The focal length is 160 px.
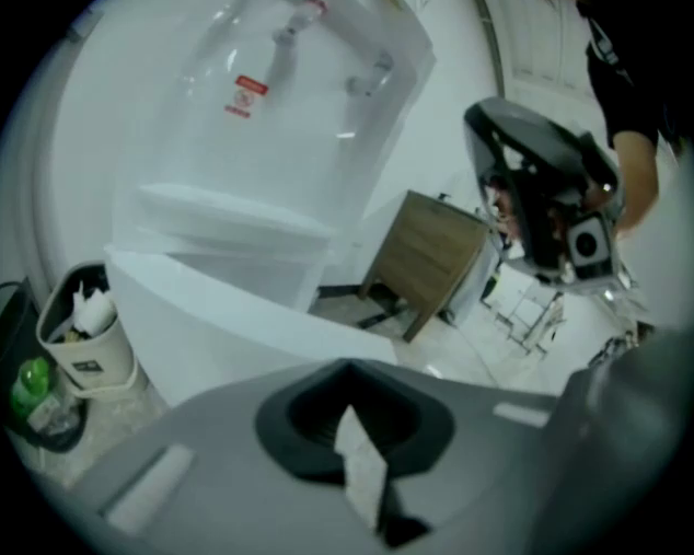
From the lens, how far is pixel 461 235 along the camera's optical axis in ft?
2.301

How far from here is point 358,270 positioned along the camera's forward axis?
1011mm

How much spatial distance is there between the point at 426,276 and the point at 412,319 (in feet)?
1.522

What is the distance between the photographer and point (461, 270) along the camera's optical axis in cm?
71.1

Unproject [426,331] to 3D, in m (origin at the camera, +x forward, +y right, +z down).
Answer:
(1.125, 0.588, 0.399)

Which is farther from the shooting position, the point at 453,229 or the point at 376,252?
the point at 376,252

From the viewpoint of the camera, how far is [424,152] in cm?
79.2

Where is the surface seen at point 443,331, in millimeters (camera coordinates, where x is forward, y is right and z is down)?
(1249, 821, 456)

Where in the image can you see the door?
(226, 324)

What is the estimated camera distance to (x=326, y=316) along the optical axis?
0.829 metres

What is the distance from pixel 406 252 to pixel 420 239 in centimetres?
10.9

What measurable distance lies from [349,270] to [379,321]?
35.5cm

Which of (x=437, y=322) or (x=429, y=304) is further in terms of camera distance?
(x=437, y=322)

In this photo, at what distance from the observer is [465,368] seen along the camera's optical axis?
3.085 ft

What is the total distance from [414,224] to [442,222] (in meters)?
0.157

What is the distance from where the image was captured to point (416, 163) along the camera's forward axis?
0.806 m

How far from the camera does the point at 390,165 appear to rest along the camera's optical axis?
0.703m

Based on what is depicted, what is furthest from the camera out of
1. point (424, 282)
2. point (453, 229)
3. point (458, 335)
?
point (458, 335)
